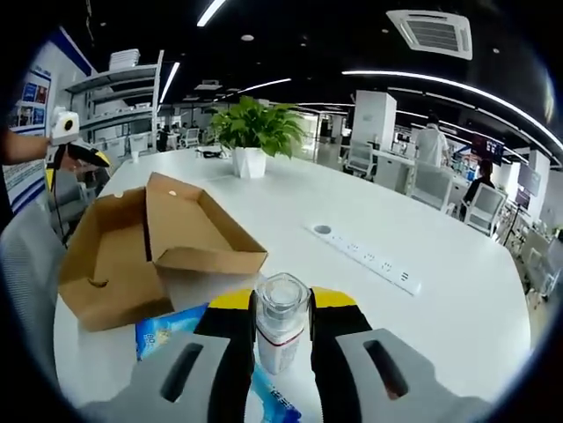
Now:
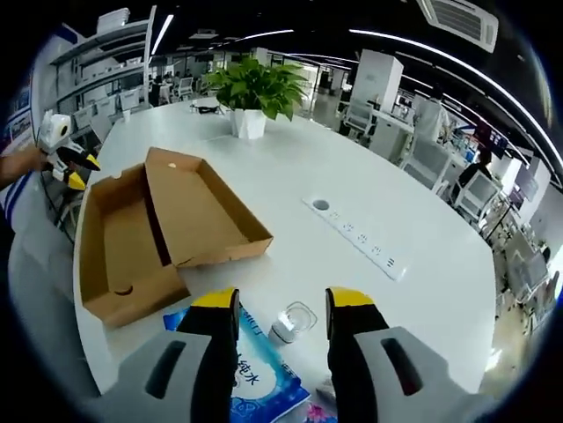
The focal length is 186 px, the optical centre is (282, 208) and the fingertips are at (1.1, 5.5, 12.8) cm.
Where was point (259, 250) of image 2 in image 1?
[253, 268]
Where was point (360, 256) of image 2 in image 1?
[369, 273]
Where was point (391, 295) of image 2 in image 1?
[407, 310]
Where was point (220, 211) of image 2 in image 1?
[215, 233]
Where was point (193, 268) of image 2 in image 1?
[179, 277]
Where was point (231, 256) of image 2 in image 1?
[221, 268]
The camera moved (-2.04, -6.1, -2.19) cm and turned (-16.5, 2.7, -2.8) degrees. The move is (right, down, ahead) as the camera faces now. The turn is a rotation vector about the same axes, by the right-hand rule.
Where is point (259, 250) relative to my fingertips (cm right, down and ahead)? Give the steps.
In image 1: (253, 268)
Lens distortion: small
Without the rotation = (253, 268) rotated by (16.5, -2.7, 2.8) degrees = (244, 211)
Parallax in y = 211 − 250 = -39 px
Pixels from centre = 211 − 208 = 3 px
Depth = (focal length × move down − pixels from centre × move ahead) / parallax = (186 × (-6.1) − 3 × (-2.19)) / (-39) = (-1134.6 − (-6.57)) / (-39) = -1128.03 / (-39) = 28.9 cm
Right of the camera = (x − centre x) × depth / focal length = (259 − 282) × 28.9 / 186 = -3.6 cm
Down from the camera = (y − centre y) × depth / focal length = (250 − 208) × 28.9 / 186 = 6.5 cm
Offset = (right, down, depth) − fingertips = (-3.6, 6.5, 28.9) − (1.1, 5.5, 12.8) = (-4.7, 1.0, 16.1) cm
Would the fingertips close on that exact spot? no
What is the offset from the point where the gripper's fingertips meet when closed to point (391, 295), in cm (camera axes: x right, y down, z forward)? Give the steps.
In image 1: (407, 310)
Lens distortion: too large to triangulate
Depth by eye ≈ 27.6 cm
Right of the camera ≈ 20.3 cm
Down from the camera ≈ 16.3 cm
Offset = (right, down, depth) − fingertips = (20.3, 16.3, 27.6) − (1.1, 5.5, 12.8) = (19.2, 10.8, 14.8) cm
Would the fingertips close on that exact spot? no
